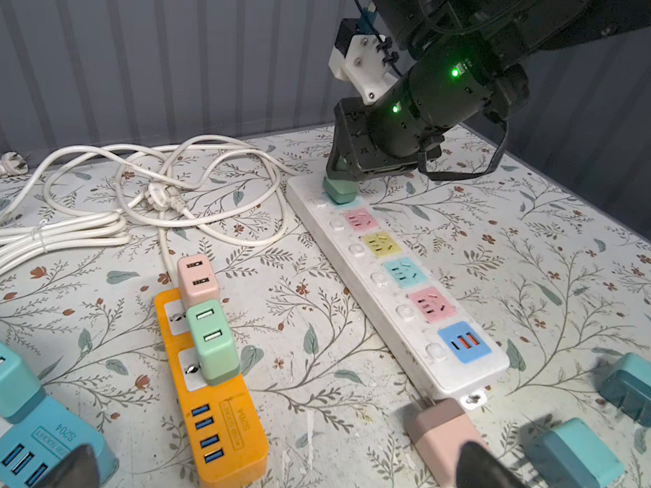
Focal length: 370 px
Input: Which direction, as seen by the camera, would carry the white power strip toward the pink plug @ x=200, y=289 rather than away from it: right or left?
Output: left
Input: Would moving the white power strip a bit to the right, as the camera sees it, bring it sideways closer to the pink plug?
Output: no
